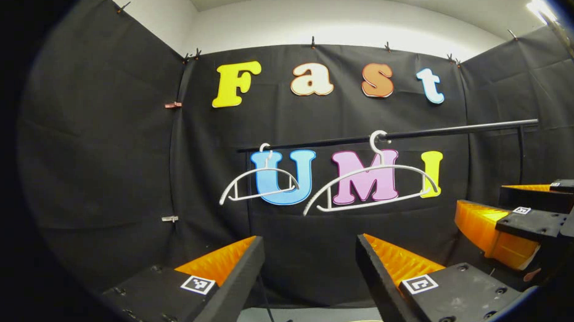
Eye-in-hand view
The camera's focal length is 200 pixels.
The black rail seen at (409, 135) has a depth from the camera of 38.1 cm.
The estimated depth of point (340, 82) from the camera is 96.6 cm.
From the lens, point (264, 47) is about 103.1 cm away.
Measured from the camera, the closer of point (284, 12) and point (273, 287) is point (273, 287).
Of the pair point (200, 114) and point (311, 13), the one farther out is point (311, 13).
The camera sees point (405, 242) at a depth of 79.2 cm.
